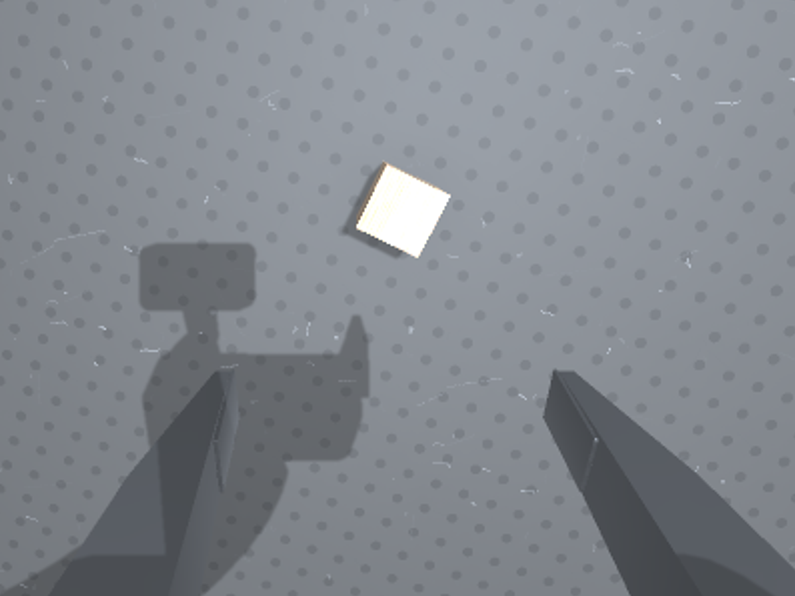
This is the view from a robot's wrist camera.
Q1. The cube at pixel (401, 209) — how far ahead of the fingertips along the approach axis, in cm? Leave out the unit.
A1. 18.0

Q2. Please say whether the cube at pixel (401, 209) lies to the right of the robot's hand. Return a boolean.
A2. True

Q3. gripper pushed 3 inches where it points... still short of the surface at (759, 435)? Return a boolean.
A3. True

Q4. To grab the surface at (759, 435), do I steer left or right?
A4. right

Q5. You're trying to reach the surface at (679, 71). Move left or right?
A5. right

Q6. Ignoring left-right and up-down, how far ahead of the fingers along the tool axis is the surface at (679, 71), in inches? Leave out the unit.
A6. 9.1

